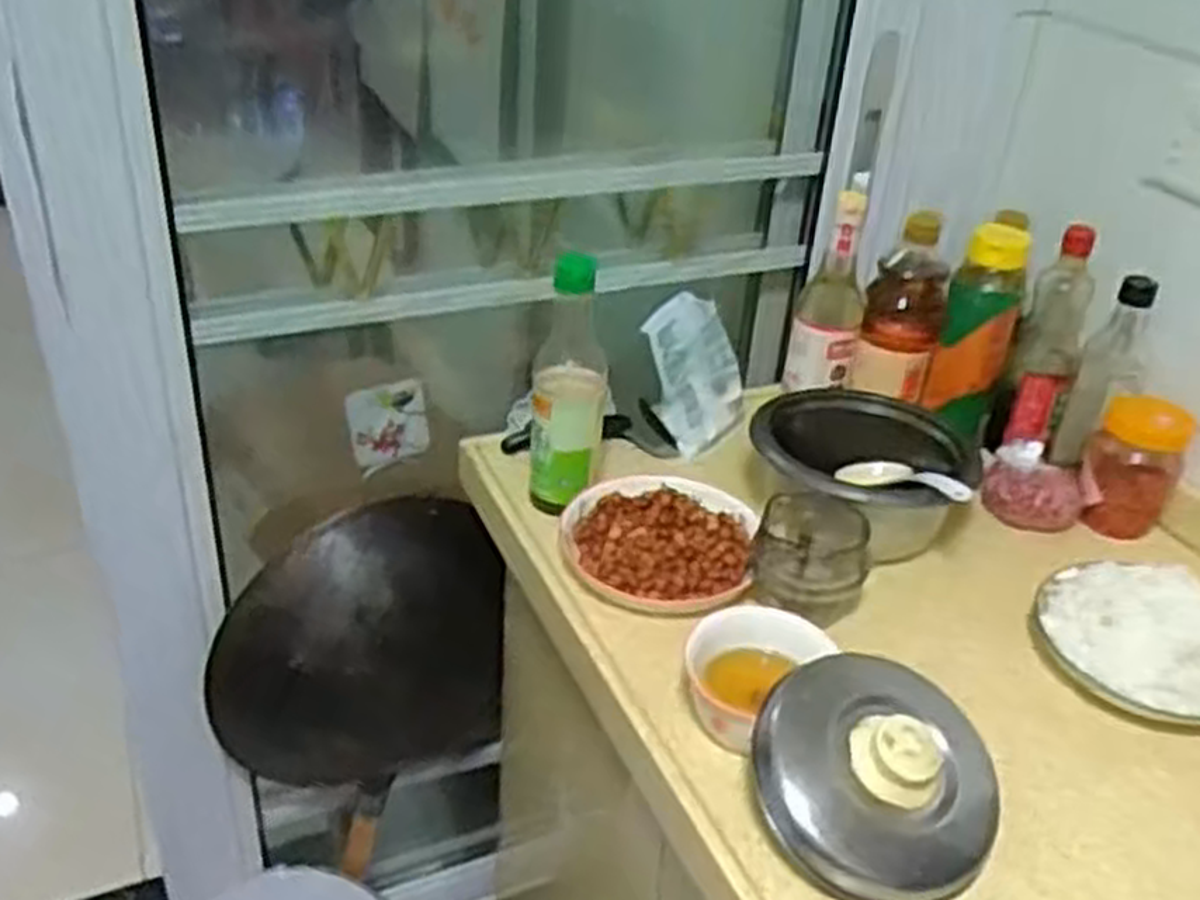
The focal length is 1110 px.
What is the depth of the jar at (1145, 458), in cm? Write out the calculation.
Opposite edges: (1157, 396), (1105, 537)
Real span ≈ 13.8 cm
Span in the image = sqrt((1157 - 1105)^2 + (537 - 396)^2) = 150 px
Depth = focal length * real span / span in the image = 1110 * 13.8 / 150 = 102.1 cm
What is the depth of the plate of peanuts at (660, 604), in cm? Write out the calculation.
Opposite edges: (558, 530), (757, 530)
Real span ≈ 17.3 cm
Span in the image = 757 - 558 = 199 px
Depth = focal length * real span / span in the image = 1110 * 17.3 / 199 = 96.5 cm
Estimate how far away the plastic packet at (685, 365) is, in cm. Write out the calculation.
Opposite edges: (661, 304), (717, 441)
Real span ≈ 14.6 cm
Span in the image = sqrt((717 - 661)^2 + (441 - 304)^2) = 148 px
Depth = focal length * real span / span in the image = 1110 * 14.6 / 148 = 109.5 cm
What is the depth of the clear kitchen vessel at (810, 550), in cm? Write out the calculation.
Opposite edges: (819, 492), (820, 626)
Real span ≈ 11.0 cm
Span in the image = sqrt((820 - 819)^2 + (626 - 492)^2) = 134 px
Depth = focal length * real span / span in the image = 1110 * 11.0 / 134 = 91.1 cm
